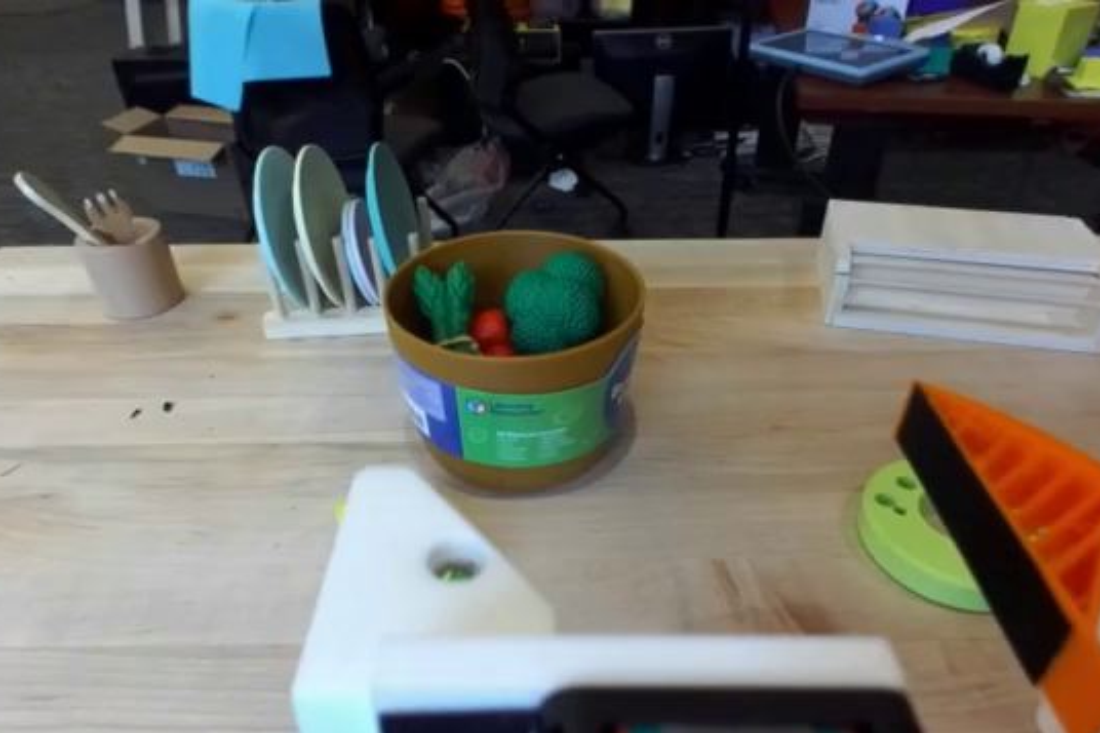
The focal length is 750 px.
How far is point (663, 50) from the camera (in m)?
3.091
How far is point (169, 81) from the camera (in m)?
2.989
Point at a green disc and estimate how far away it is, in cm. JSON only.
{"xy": [912, 547], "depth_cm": 35.4}
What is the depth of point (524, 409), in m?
0.362
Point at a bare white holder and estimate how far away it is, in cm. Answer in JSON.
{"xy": [319, 321], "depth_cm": 53.8}
